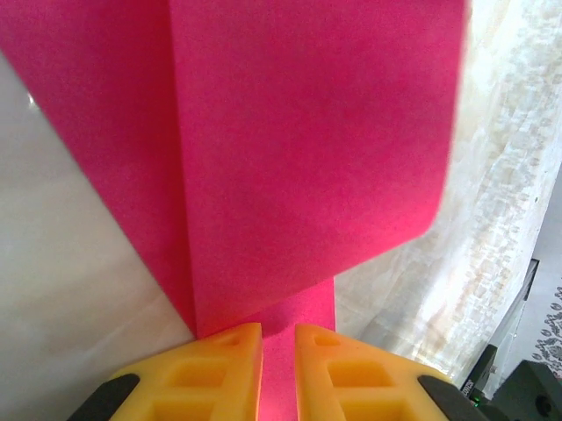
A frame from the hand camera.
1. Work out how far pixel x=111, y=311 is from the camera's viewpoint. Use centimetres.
Pixel x=111, y=311 sits about 6.4 cm away.
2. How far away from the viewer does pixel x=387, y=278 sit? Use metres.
I'd say 0.149 m.
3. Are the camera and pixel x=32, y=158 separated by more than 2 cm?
Yes.
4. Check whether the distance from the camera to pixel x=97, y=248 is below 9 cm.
Yes.
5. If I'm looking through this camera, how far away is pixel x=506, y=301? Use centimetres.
Pixel x=506, y=301 sits about 43.8 cm away.
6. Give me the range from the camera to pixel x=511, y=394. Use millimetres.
Pixel x=511, y=394 sits about 123 mm away.
